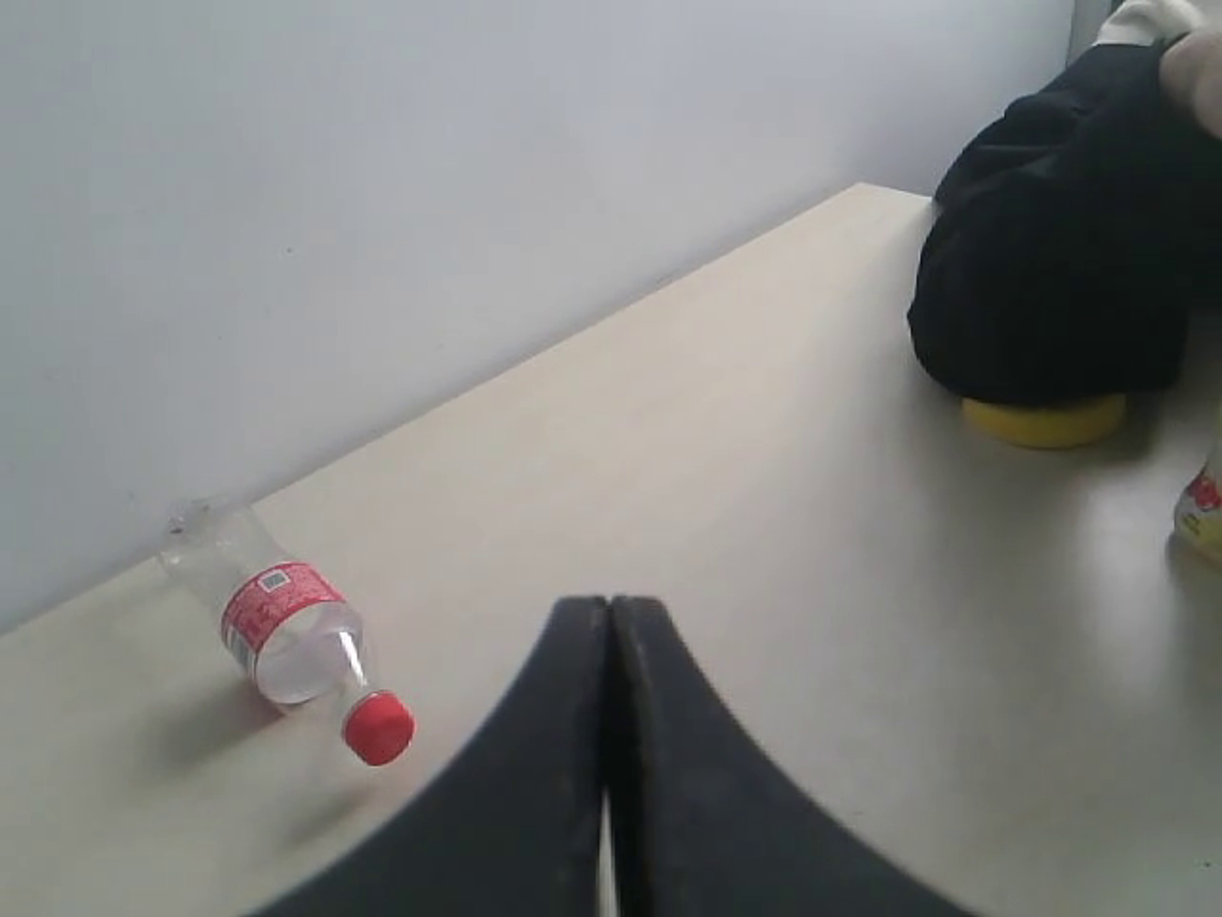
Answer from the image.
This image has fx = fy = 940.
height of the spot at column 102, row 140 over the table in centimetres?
26.8 centimetres.
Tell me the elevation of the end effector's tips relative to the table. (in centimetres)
31.4 centimetres.
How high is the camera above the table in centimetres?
40.7 centimetres.
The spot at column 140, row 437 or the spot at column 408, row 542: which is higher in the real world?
The spot at column 140, row 437.
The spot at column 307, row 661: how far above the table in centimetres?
3.5 centimetres.
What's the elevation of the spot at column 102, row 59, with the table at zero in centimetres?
30.9 centimetres.
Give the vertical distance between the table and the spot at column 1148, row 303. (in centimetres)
9.8 centimetres.
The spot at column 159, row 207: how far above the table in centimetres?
22.1 centimetres.
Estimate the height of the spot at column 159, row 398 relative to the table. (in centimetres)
10.2 centimetres.
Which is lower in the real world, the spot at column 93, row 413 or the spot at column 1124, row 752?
The spot at column 1124, row 752.
